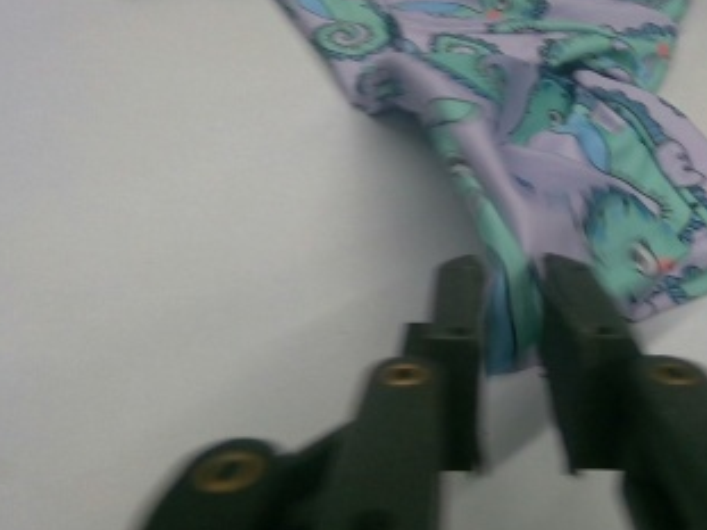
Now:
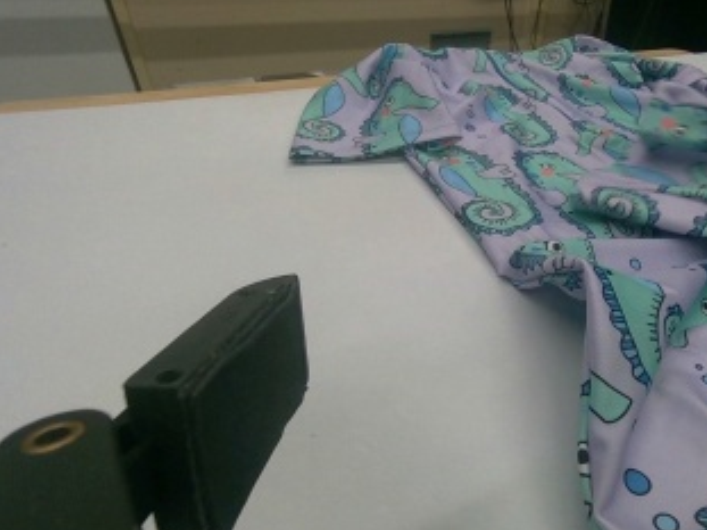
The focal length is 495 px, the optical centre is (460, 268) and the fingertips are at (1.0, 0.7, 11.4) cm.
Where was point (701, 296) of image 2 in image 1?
[546, 109]
